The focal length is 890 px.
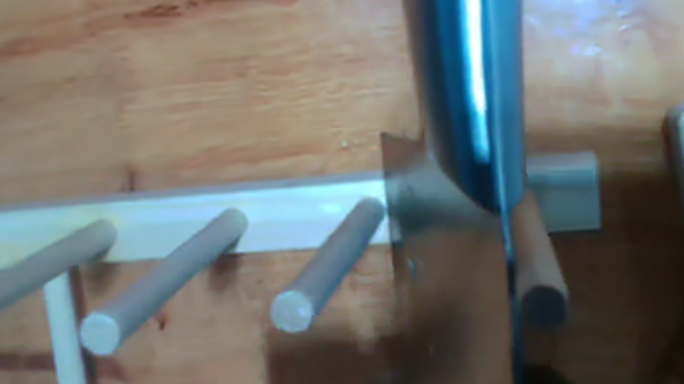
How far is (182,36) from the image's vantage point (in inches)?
11.01

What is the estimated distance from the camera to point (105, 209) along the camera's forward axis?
272mm

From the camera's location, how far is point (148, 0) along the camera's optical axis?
0.916 feet

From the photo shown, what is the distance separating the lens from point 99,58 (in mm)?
285

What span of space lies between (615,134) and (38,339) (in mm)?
201

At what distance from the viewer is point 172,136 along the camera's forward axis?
0.286 m

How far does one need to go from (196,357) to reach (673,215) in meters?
0.157

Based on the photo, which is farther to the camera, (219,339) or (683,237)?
(219,339)

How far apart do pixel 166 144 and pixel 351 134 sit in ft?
0.200

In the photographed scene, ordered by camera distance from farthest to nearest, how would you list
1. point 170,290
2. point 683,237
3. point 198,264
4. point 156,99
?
point 156,99 > point 683,237 > point 198,264 > point 170,290

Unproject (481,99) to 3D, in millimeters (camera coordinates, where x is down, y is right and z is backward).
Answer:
(-16, 25, -157)

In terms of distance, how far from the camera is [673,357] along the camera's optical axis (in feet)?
0.885

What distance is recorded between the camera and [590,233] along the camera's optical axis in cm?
26.8

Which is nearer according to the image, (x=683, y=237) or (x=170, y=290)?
(x=170, y=290)

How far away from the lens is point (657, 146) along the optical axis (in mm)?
261

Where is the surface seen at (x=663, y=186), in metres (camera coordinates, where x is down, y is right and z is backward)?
(-0.002, 0.093, -0.262)

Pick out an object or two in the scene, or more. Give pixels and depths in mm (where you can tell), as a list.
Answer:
- knife (456, 4): 158 mm
- rack (121, 268)

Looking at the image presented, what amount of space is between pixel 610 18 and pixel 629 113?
0.091 ft
